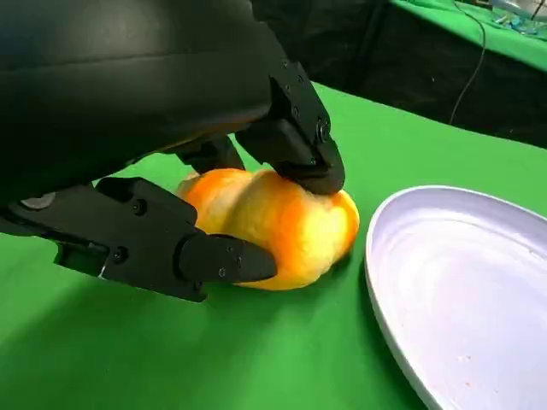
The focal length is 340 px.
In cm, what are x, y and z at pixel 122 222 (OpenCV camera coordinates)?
(-3.9, 0.4, 8.4)

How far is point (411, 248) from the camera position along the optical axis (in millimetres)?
226

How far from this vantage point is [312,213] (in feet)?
0.482

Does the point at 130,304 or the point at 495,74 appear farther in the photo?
the point at 495,74

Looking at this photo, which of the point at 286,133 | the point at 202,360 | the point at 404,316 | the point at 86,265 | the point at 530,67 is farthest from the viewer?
the point at 530,67

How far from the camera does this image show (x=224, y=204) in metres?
0.153

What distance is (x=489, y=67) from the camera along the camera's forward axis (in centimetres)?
68.2

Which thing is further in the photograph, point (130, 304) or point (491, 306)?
point (491, 306)

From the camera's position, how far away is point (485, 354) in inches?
6.82

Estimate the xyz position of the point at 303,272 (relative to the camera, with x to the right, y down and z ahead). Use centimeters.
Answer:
(1.1, 2.9, 14.8)

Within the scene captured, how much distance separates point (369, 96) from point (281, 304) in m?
0.712

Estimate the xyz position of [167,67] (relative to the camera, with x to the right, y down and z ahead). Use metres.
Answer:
(-0.021, -0.027, 0.064)

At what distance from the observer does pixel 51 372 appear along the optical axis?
0.126 meters

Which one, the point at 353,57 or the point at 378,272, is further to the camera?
the point at 353,57

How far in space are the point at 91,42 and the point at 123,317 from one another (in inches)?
5.04

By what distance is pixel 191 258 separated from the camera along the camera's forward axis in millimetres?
100

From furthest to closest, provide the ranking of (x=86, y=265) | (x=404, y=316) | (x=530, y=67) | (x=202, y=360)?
1. (x=530, y=67)
2. (x=404, y=316)
3. (x=202, y=360)
4. (x=86, y=265)

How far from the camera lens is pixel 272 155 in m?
0.128

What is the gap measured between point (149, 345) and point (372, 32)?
0.729 m

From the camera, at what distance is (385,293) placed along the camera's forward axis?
7.39 inches

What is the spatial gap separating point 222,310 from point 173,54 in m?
0.127

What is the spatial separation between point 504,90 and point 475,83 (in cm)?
6.0

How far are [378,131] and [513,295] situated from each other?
0.228m
